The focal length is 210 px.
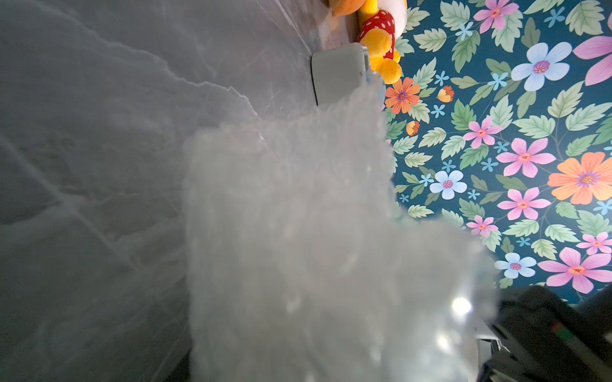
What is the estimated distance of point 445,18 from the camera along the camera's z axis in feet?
1.62

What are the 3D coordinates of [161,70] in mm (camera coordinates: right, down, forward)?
(-56, -48, 89)

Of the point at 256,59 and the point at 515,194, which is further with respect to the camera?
the point at 515,194

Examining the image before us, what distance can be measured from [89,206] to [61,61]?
0.135 feet

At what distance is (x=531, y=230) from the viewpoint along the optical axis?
597mm

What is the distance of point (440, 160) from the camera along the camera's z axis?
0.62 metres

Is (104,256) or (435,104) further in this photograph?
(435,104)

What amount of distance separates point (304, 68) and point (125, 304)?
0.21 meters

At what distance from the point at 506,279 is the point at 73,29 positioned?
101.9 centimetres

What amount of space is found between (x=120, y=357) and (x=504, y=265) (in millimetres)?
943

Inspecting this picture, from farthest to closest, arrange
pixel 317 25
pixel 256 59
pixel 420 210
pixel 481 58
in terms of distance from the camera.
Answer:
pixel 420 210 → pixel 481 58 → pixel 317 25 → pixel 256 59

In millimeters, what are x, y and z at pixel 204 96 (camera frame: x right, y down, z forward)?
(-45, -45, 106)

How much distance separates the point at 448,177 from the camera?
0.63 m

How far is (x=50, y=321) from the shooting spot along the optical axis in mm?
60

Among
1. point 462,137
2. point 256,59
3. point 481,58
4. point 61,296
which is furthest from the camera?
point 462,137

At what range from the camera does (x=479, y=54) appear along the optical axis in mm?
497

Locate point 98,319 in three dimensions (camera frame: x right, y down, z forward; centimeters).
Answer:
(-6.4, 3.9, 6.9)

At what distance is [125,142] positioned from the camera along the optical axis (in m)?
0.08

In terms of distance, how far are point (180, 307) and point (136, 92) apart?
8.4 cm

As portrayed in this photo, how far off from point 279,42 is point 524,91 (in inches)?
25.22

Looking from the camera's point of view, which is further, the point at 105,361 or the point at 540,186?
the point at 540,186

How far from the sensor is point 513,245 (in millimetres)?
632

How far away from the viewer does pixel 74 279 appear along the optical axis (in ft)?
0.21
